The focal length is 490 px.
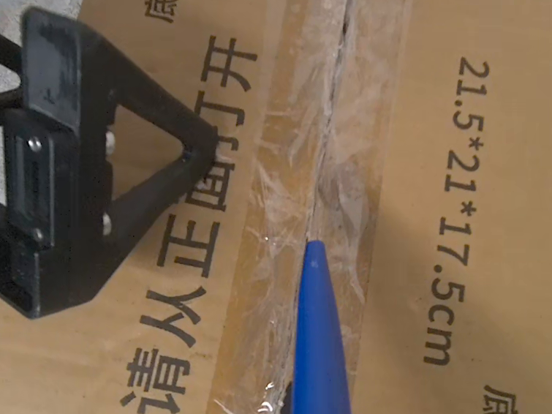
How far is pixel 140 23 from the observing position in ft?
0.704

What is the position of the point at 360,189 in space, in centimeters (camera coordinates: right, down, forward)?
(3.1, -0.4, 17.8)

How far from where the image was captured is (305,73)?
0.199 m

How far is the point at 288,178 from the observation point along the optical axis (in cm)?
18.3

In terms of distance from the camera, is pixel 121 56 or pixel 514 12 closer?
pixel 121 56

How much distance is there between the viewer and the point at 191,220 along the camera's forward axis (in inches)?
7.21

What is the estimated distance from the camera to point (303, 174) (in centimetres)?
18.3

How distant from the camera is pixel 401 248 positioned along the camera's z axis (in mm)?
167

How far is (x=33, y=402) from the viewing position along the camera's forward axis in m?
0.162

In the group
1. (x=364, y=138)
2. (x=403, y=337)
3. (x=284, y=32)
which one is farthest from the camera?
(x=284, y=32)

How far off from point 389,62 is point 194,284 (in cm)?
10.8

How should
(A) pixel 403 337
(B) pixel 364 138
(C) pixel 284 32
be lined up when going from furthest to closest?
(C) pixel 284 32
(B) pixel 364 138
(A) pixel 403 337

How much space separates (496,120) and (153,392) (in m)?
0.153

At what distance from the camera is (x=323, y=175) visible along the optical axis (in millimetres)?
182

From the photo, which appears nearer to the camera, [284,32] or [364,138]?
[364,138]

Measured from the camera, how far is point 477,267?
0.532 feet

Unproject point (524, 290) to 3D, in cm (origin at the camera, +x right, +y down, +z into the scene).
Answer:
(8.4, 2.6, 15.8)

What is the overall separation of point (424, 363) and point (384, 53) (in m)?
0.113

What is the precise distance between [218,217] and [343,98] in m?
0.062

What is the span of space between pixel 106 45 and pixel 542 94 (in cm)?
15.3

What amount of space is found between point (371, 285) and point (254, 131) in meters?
0.070

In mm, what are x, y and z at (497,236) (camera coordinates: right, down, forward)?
(77, 10, 166)
